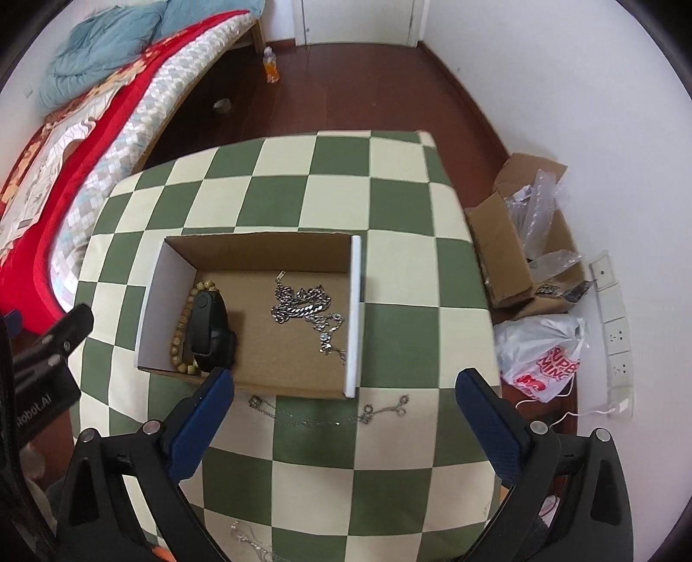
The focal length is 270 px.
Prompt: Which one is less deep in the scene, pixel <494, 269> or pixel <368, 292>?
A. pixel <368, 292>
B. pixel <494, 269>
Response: A

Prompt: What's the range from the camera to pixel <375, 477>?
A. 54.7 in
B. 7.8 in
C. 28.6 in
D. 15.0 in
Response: B

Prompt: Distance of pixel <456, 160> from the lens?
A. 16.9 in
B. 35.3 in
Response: B

